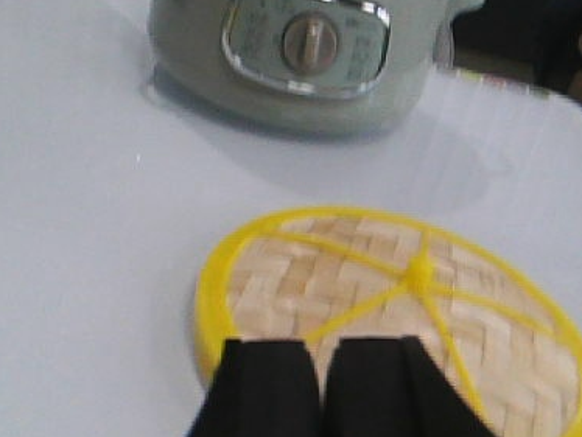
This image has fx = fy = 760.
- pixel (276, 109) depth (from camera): 582 mm
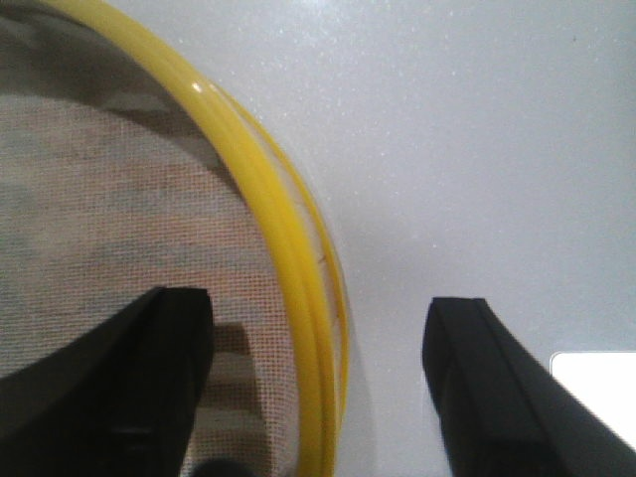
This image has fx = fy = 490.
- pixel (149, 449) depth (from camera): 71 mm
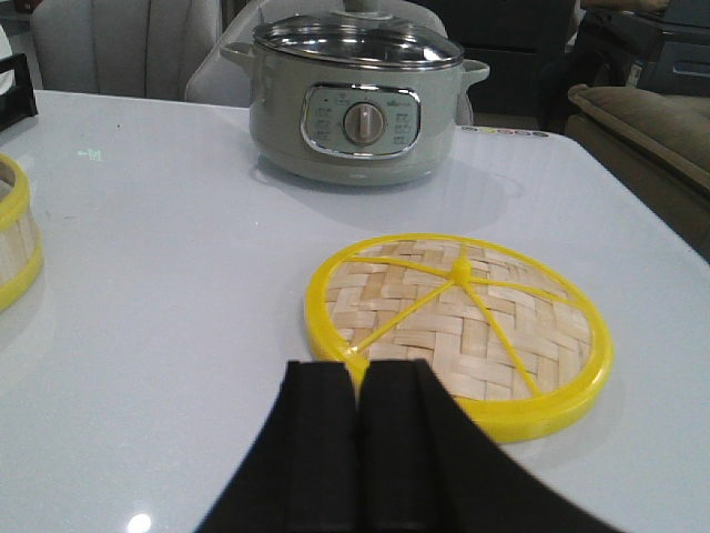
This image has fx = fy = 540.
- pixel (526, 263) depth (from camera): 464 mm
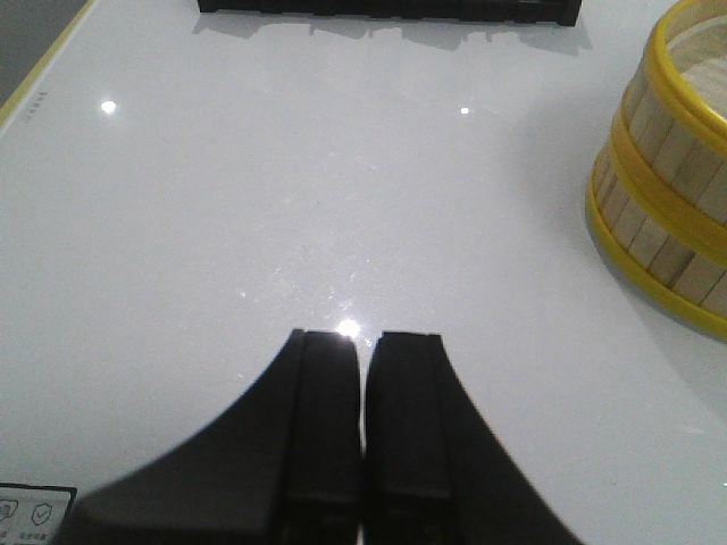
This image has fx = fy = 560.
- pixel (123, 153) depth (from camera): 458 mm
